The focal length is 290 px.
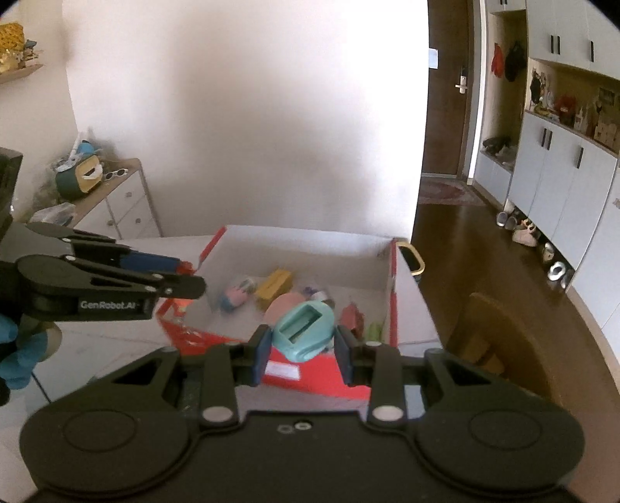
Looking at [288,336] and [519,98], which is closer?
[288,336]

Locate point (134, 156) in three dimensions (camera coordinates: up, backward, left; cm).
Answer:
(50.7, -110.7, 79.1)

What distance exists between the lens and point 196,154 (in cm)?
112.3

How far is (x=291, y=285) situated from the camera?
0.487 meters

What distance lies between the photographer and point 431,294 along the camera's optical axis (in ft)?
4.846

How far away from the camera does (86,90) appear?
86.1 cm

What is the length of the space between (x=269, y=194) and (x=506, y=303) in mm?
1425

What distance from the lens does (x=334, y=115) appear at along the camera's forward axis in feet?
3.373

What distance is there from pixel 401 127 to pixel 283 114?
1.585ft

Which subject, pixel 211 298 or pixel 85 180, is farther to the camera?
pixel 85 180

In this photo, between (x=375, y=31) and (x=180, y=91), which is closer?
(x=375, y=31)

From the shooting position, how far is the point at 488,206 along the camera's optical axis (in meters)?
2.201

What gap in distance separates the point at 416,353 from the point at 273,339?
30.6cm

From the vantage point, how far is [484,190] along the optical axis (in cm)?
230.9

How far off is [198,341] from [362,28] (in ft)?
3.722

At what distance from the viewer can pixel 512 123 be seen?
2.012m

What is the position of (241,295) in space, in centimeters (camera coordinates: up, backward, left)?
(-5.0, -45.2, 10.0)
